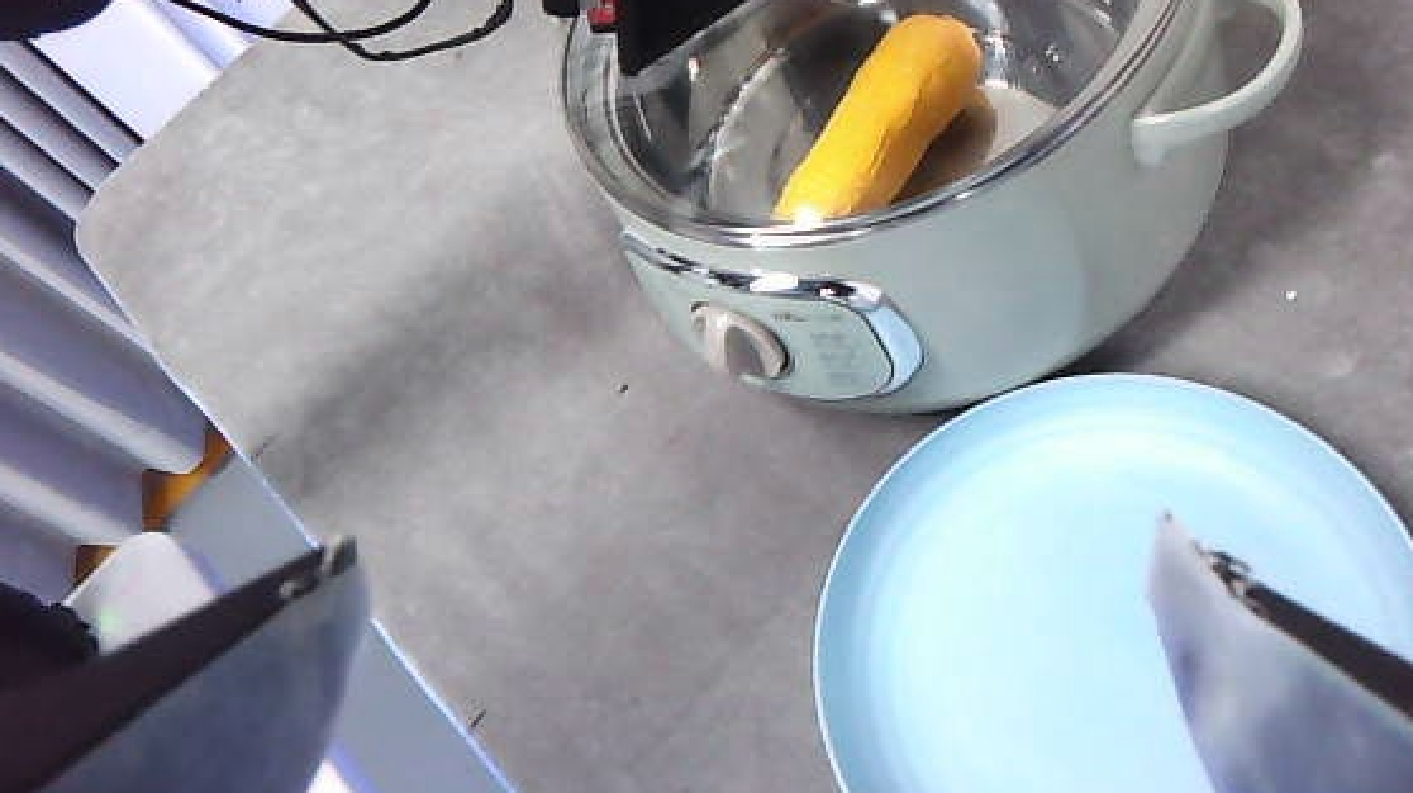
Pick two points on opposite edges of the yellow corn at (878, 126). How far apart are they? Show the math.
Physical size ~ 3.9 cm
Opposite edges: (842, 99), (920, 159)
Size in pixels = sqrt((920 - 842)**2 + (159 - 99)**2) = 98 px
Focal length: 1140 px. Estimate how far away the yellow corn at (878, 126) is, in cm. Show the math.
Distance = focal length * physical size / size in pixels = 1140 * 3.9 / 98 = 45.4 cm
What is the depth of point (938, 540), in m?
0.429
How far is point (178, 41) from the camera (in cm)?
142.0
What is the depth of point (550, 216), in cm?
61.9
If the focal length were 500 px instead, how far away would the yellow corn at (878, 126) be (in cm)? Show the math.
Distance = focal length * physical size / size in pixels = 500 * 3.9 / 98 = 19.9 cm
